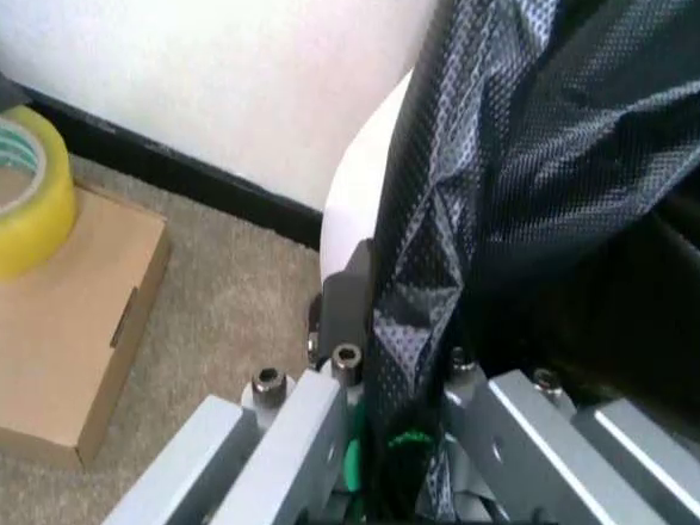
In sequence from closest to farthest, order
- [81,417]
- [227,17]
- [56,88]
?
1. [81,417]
2. [227,17]
3. [56,88]

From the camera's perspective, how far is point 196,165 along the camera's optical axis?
46.1 cm

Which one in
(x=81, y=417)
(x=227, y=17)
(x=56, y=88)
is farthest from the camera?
(x=56, y=88)

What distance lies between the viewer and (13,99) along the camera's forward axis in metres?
0.341

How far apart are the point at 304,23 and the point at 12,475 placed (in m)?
0.377

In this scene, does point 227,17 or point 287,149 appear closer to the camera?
point 227,17

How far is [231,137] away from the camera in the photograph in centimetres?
43.2

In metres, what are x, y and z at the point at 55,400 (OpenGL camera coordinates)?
(-0.230, -0.081, -0.296)

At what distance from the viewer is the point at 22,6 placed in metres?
0.355

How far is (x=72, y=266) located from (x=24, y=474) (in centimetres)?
13.3

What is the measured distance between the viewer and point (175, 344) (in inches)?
16.08

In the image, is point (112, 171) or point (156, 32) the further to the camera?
point (112, 171)

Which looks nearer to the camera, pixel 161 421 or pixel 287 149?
pixel 161 421

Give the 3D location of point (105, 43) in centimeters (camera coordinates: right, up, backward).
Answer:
(-23.8, 16.0, -37.1)

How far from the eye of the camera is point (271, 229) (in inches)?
20.27

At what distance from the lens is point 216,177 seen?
469mm

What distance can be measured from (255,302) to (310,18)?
24.7 centimetres

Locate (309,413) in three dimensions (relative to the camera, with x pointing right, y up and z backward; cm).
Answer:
(-0.8, -2.3, -7.9)

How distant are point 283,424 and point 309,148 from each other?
1.236ft

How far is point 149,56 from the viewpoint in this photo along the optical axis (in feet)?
1.233

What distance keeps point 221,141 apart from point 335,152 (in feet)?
0.429

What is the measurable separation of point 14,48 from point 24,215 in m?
0.170

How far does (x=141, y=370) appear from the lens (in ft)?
1.259
